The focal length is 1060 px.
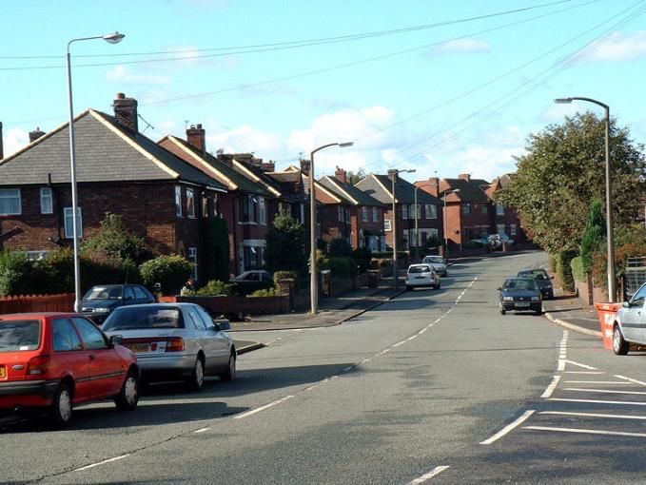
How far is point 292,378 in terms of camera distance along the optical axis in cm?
1966

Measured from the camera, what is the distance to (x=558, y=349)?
25.2 m

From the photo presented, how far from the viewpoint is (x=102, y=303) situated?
34094 mm

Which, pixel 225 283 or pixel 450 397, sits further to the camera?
pixel 225 283

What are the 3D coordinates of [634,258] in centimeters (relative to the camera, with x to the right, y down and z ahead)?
(1083, 55, 3688)

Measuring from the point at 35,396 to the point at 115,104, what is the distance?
44.1 meters

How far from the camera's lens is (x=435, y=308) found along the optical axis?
1969 inches

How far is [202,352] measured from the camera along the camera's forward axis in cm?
1823

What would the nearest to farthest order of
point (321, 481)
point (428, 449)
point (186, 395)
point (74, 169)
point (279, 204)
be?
point (321, 481) → point (428, 449) → point (186, 395) → point (74, 169) → point (279, 204)

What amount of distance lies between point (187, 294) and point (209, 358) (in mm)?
25727

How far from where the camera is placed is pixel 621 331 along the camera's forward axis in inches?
898

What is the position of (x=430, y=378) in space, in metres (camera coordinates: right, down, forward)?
(1.88, 2.39, 18.52)

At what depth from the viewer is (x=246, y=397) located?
1647 centimetres

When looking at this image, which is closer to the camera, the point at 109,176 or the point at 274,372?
the point at 274,372

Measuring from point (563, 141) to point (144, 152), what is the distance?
945 inches

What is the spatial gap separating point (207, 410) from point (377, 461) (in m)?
5.43

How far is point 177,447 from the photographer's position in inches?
445

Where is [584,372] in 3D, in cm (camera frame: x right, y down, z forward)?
(472, 234, 1909)

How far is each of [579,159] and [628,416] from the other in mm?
47684

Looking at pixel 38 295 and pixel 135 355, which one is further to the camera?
pixel 38 295

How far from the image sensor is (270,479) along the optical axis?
9156mm

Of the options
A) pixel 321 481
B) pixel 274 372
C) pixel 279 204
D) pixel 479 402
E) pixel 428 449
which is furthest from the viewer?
pixel 279 204

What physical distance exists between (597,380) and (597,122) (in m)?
45.2
